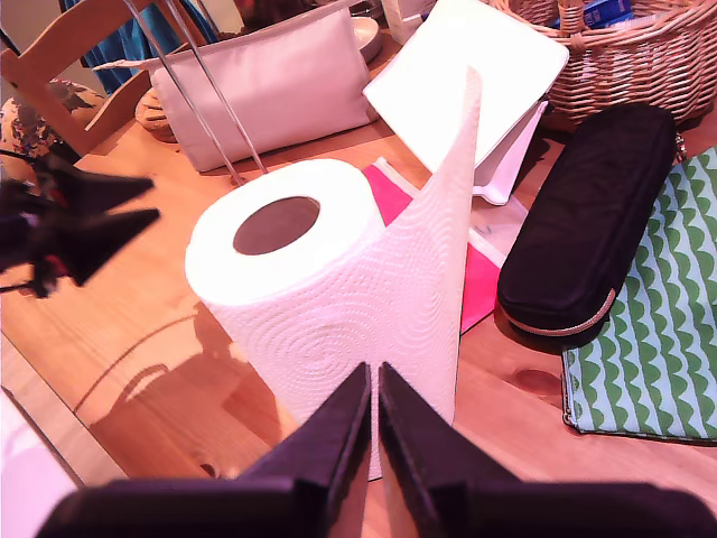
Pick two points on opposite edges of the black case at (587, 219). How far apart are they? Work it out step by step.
Real size ~ 9.0 cm
Edges: (537, 196), (638, 244)
Size in pixels = sqrt((638 - 537)**2 + (244 - 196)**2) = 112 px
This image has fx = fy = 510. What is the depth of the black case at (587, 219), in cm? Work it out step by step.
Depth = focal length * real size / size in pixels = 510 * 9.0 / 112 = 41.0 cm
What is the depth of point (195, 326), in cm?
51.5
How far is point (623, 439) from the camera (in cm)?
33.4
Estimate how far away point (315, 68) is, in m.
0.602
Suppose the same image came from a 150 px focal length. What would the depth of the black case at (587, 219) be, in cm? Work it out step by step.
Depth = focal length * real size / size in pixels = 150 * 9.0 / 112 = 12.1 cm
